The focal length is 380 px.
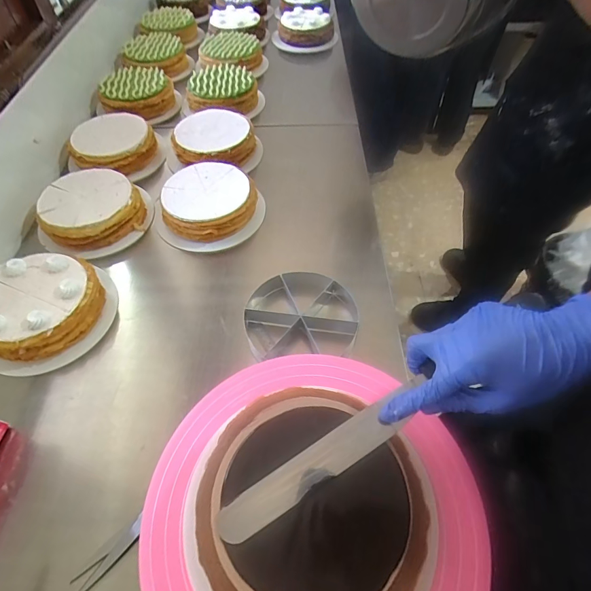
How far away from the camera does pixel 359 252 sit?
0.688m

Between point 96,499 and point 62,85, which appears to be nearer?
point 96,499

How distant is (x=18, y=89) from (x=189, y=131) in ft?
1.028

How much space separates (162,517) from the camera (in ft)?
1.101

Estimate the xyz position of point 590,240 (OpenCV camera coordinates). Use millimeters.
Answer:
(894, -166, 1147)

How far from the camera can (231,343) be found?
22.81 inches

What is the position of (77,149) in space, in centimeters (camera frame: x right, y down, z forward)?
(-45.7, -30.7, 79.3)

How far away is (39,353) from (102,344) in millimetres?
82

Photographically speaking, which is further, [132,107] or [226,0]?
[226,0]

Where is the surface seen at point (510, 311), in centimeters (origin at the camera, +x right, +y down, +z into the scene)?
(16.6, 1.2, 29.2)

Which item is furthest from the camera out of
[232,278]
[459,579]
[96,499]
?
[232,278]

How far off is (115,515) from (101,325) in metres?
0.275

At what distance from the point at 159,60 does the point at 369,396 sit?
3.550 ft

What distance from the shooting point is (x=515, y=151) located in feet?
2.548

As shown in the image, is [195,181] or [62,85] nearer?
[195,181]

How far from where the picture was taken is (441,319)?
1.387 m

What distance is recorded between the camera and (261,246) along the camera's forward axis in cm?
70.0

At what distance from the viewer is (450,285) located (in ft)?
5.038

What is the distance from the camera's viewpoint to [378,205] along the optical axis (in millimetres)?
1703

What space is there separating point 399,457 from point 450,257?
4.374 ft

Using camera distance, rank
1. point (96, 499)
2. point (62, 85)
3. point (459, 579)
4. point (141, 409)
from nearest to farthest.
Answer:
point (459, 579), point (96, 499), point (141, 409), point (62, 85)

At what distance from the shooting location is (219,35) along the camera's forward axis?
110.5cm

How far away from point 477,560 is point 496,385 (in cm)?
15.0
